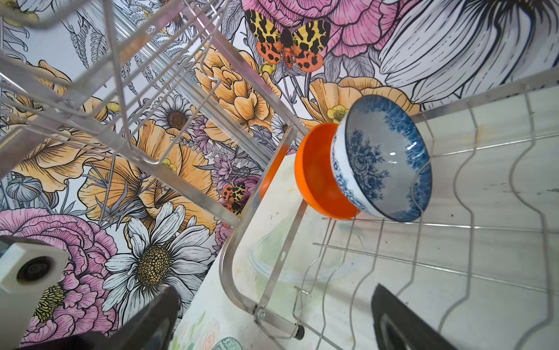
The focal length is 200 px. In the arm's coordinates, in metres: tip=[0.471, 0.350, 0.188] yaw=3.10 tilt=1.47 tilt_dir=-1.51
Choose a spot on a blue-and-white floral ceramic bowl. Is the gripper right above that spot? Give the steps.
Blue-and-white floral ceramic bowl: pixel (379, 156)
Where the gripper would land: below the image
Gap right in the image ~ 0.083 m
Gap up in the image ~ 0.163 m
Image right, in the arm's axes = (cos(yaw), sin(yaw)) = (cos(3.10), sin(3.10)) = (-0.999, 0.042)
Image up, in the arm's axes = (-sin(yaw), cos(yaw)) = (-0.042, -0.999)
Move = gap right * image right + gap up * image up = 0.083 * (-0.999, 0.042) + 0.163 * (-0.042, -0.999) = (-0.090, -0.159) m
New position = tip + move = (0.471, 0.350) + (-0.090, -0.159) = (0.381, 0.191) m
Length of the move = sqrt((-0.090)**2 + (-0.159)**2) = 0.183 m
Lined up (within 0.02 m)? 0.183 >= 0.02, so no
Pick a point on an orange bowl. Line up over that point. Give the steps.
Orange bowl: pixel (307, 159)
Where the gripper would land: below the image
Gap right in the image ~ 0.021 m
Gap up in the image ~ 0.156 m
Image right, in the arm's axes = (cos(yaw), sin(yaw)) = (cos(3.10), sin(3.10)) = (-0.999, 0.042)
Image up, in the arm's axes = (-sin(yaw), cos(yaw)) = (-0.042, -0.999)
Move = gap right * image right + gap up * image up = 0.021 * (-0.999, 0.042) + 0.156 * (-0.042, -0.999) = (-0.028, -0.155) m
New position = tip + move = (0.471, 0.350) + (-0.028, -0.155) = (0.443, 0.195) m
Length of the move = sqrt((-0.028)**2 + (-0.155)**2) = 0.158 m
Lined up before moving (within 0.02 m)? 0.158 >= 0.02, so no
